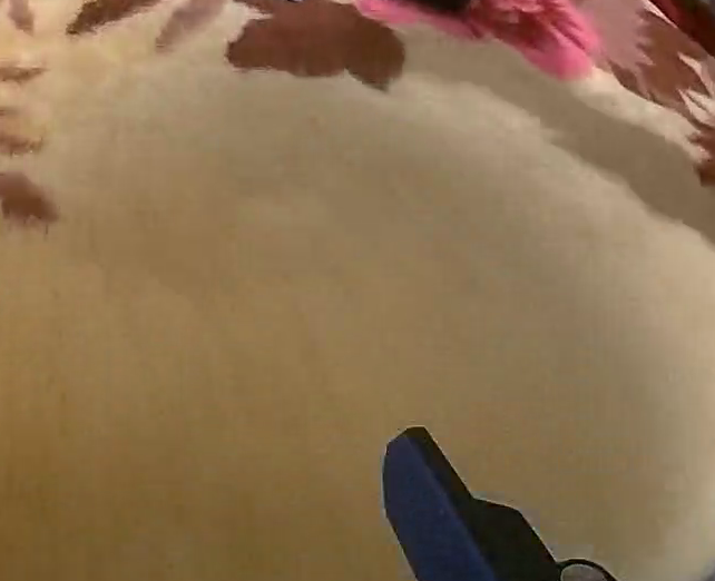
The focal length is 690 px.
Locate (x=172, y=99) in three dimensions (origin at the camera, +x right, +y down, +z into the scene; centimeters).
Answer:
(-7.2, -7.7, 25.8)

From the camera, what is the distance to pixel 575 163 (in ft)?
0.970

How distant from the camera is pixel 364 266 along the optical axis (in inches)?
7.48

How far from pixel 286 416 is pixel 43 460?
0.174ft

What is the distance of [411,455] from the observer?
0.358 feet

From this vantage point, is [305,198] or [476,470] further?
[305,198]

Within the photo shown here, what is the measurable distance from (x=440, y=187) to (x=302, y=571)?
6.18 inches

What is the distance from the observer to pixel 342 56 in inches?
12.74

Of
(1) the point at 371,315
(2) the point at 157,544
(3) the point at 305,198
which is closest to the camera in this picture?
(2) the point at 157,544

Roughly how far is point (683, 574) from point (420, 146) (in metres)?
0.188

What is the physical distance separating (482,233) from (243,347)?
99 millimetres

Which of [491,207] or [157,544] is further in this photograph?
[491,207]

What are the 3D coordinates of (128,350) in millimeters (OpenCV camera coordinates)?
(-51, 14, 148)

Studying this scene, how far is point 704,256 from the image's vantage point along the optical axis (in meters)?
0.251

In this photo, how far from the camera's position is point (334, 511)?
0.453 ft

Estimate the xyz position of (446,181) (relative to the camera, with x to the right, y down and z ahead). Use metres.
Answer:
(0.034, -0.040, 0.254)

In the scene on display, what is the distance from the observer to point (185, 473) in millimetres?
132

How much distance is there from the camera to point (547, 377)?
18.2 cm

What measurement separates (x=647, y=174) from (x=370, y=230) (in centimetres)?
16.8

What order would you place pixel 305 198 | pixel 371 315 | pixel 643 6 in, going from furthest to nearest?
pixel 643 6
pixel 305 198
pixel 371 315

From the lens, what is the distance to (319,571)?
0.428ft

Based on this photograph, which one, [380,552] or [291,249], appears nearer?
[380,552]

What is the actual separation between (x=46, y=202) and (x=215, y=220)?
0.050 m
